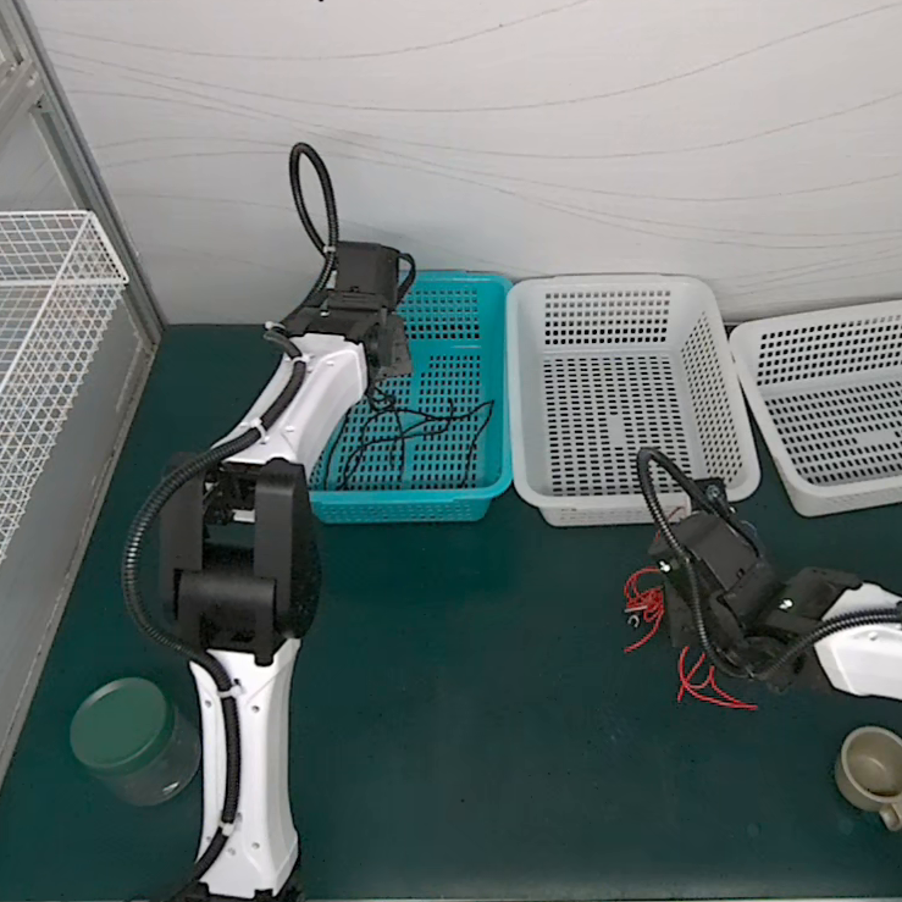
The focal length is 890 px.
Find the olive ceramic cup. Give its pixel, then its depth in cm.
(876, 768), 85.5 cm
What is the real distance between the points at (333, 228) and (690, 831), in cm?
65.4
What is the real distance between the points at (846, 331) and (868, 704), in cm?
55.0
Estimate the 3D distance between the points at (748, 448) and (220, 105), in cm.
72.4
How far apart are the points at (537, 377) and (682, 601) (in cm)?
52.4
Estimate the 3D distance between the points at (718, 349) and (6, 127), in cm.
80.1
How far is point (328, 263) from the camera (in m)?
0.843
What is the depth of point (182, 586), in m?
0.600
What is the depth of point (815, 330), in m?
1.037
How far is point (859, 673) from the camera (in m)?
0.610
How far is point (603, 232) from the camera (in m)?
1.194
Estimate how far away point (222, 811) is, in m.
0.632
